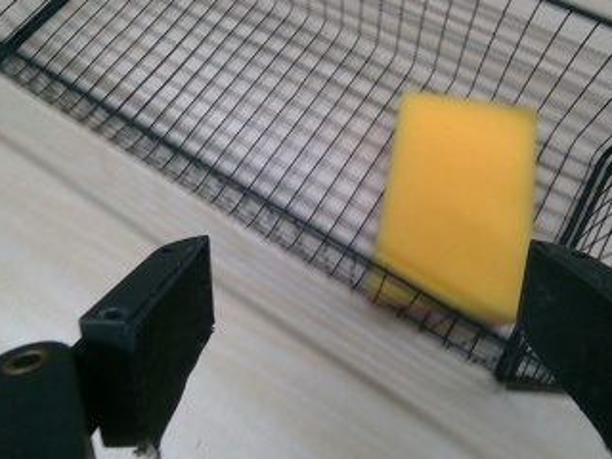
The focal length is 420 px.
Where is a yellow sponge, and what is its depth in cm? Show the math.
Location: (452, 238)
Opposite edges: (384, 194), (529, 219)
Span in pixels = √((529 − 384)² + (219 − 194)²) = 147 px
Actual span ≈ 6.8 cm
Distance from the camera = focal length × actual span ÷ span in pixels = 420 × 6.8 ÷ 147 = 19.4 cm
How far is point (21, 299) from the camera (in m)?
0.221
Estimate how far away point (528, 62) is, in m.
0.258
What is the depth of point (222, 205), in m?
0.233
